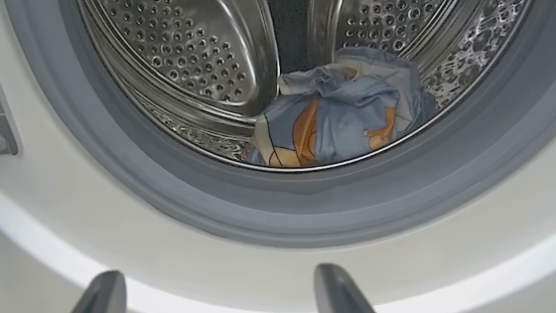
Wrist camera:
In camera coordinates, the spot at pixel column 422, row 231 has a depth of 35.4 cm.
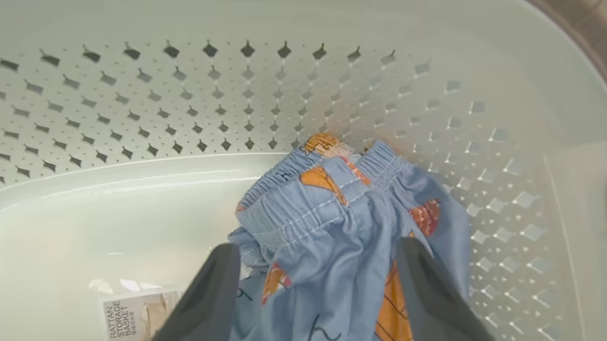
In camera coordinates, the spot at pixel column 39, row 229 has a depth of 17.9 cm.
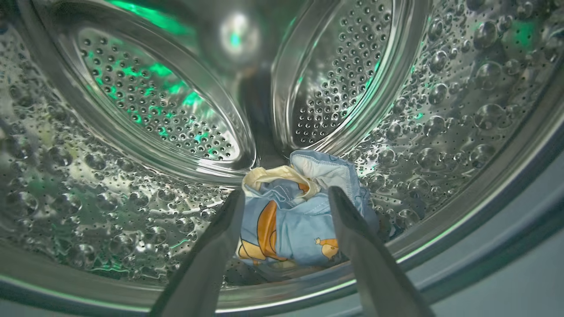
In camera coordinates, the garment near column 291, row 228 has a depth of 21.8 cm.
